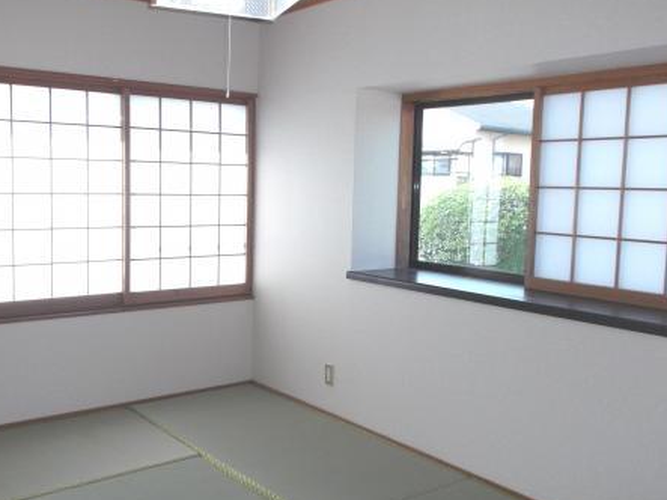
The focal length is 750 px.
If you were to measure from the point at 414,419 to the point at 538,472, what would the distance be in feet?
2.62

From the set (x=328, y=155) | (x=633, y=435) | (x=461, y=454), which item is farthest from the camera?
(x=328, y=155)

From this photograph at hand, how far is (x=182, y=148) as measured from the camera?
4929 mm

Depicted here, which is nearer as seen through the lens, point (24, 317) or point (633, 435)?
point (633, 435)

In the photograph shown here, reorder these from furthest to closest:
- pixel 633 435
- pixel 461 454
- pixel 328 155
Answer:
pixel 328 155 → pixel 461 454 → pixel 633 435

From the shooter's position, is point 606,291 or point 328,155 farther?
point 328,155

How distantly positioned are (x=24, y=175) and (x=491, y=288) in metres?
2.72

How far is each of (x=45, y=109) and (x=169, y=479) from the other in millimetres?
2283

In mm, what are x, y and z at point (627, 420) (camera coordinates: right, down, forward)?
(1195, 698, 3128)

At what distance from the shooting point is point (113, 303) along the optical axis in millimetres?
4686

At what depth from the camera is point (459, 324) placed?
3811 mm

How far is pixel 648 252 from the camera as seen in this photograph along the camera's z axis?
3439 mm

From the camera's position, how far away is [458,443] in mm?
3848

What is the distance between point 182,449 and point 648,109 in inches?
112

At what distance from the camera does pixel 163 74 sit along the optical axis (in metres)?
4.72

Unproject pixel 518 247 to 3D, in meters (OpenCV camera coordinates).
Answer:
(0.99, -0.01, 4.08)

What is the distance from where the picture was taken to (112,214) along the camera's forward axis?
183 inches

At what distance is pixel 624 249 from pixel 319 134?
196 centimetres

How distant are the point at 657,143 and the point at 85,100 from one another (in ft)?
10.4

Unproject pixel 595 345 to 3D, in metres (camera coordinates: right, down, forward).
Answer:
(1.10, 0.40, 3.22)

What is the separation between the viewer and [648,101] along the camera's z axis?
11.2 feet

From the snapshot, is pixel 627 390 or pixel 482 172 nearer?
pixel 627 390

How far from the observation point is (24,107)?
14.0 ft
